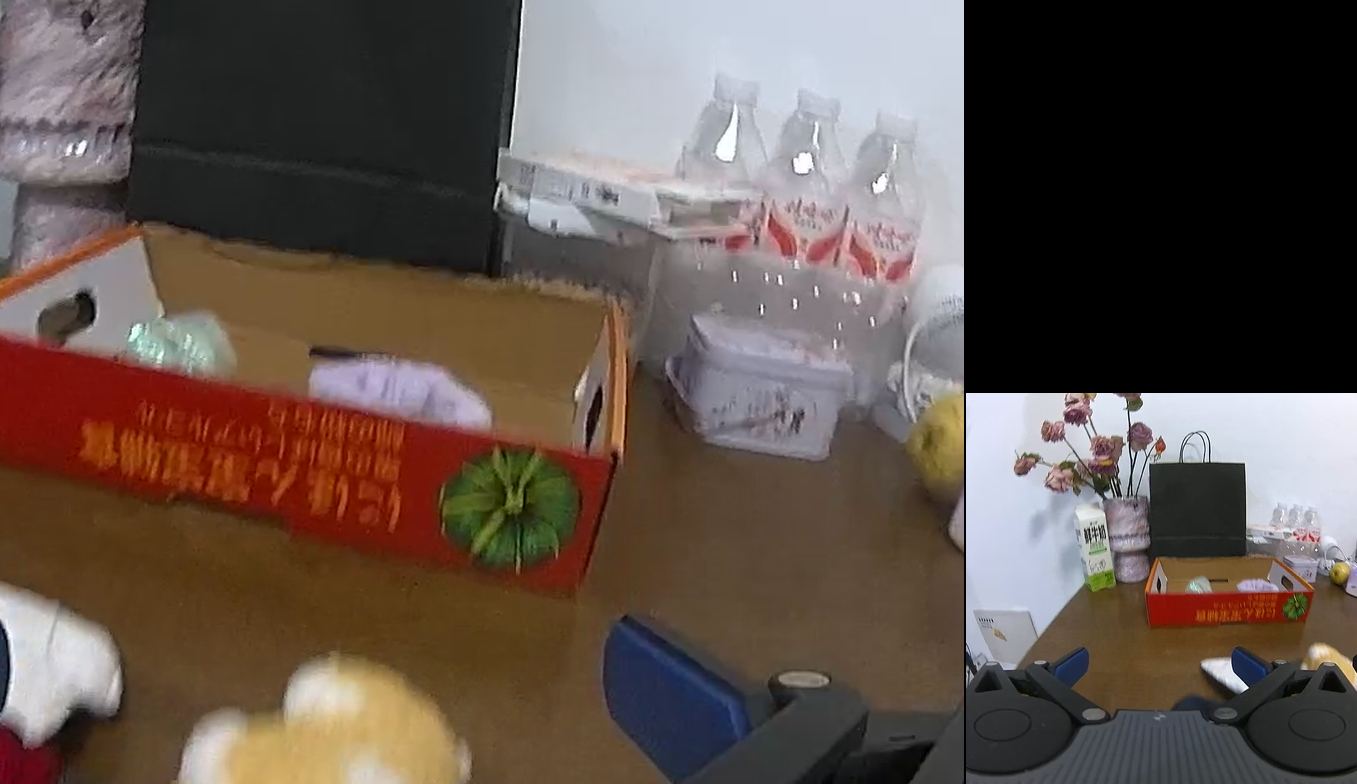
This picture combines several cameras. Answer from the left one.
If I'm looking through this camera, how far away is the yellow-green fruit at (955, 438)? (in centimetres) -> 52.9 cm.
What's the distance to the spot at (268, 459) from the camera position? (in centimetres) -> 39.5 cm.
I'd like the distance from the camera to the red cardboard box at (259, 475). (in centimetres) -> 40.0 cm.
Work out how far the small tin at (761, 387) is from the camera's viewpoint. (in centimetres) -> 57.6 cm.
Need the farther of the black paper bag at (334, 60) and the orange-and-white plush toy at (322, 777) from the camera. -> The black paper bag.
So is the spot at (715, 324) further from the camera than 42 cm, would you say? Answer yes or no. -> Yes.
